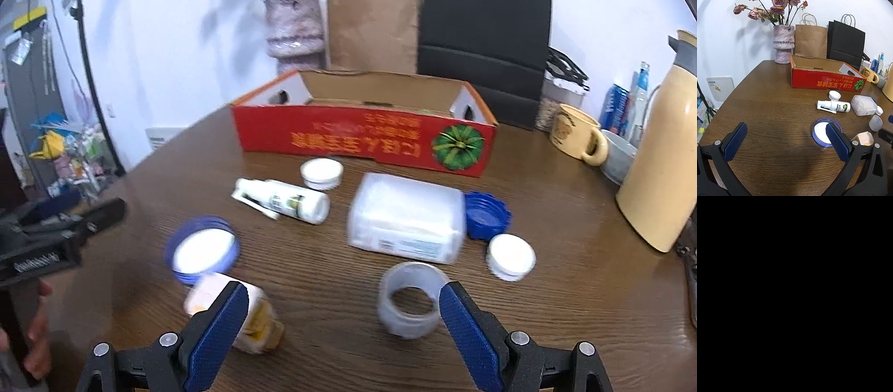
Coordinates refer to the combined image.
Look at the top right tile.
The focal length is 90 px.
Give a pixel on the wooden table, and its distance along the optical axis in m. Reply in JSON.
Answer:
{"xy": [771, 108], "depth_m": 0.231}

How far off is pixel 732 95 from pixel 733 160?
21.6 cm

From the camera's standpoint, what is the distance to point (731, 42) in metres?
0.501

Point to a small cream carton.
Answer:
[863,138]

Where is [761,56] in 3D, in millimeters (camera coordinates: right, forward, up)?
(-234, 594, 303)

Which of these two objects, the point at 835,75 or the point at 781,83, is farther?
the point at 781,83

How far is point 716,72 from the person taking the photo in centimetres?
64.5

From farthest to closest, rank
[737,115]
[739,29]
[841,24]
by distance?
1. [739,29]
2. [841,24]
3. [737,115]

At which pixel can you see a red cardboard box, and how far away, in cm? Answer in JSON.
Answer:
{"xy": [826, 80], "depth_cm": 30.1}

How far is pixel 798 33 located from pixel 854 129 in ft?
1.841

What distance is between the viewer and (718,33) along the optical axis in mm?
426

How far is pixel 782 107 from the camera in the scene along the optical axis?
0.238 meters

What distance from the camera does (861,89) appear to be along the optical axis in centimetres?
33.6

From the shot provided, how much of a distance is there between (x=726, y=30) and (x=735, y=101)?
0.674 meters

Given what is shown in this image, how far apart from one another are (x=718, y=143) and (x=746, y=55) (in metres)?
0.710

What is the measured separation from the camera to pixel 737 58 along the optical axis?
23.11 inches

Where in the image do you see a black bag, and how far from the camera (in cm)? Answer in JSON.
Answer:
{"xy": [845, 43], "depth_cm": 43.6}

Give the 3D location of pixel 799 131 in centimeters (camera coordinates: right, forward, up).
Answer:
(0.9, 18.5, -7.1)

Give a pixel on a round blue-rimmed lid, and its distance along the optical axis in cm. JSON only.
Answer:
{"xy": [821, 134], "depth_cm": 17.9}

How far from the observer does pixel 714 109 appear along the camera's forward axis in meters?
0.938

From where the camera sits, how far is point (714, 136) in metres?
0.134

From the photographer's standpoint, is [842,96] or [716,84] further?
[716,84]

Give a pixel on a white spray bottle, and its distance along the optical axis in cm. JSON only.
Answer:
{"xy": [835, 106], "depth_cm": 22.6}
